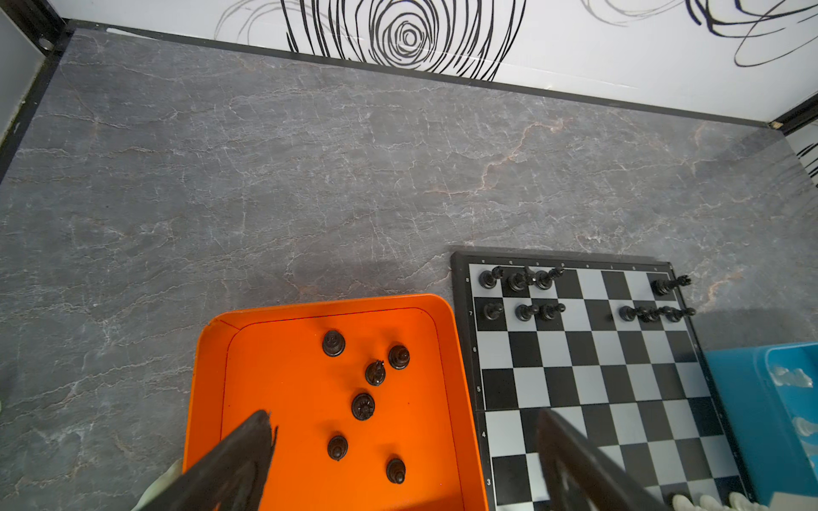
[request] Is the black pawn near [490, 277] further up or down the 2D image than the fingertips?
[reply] Up.
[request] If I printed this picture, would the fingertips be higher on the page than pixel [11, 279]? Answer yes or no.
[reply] No.
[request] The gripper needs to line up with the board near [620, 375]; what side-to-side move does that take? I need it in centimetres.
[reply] Right by 21.6 cm.
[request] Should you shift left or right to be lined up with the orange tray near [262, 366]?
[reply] Left.
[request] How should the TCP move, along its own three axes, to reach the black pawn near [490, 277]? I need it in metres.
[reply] Right by 0.086 m, down by 0.055 m, forward by 0.185 m.
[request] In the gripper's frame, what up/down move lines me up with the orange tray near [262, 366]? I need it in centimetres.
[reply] Down by 9.4 cm.
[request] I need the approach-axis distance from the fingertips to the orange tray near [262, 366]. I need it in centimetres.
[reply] About 11.7 cm.
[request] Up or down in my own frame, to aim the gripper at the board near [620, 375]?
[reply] Down.
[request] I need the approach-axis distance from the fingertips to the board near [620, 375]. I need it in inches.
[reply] About 5.6 in.
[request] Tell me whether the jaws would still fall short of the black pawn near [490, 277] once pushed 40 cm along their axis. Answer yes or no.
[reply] No.
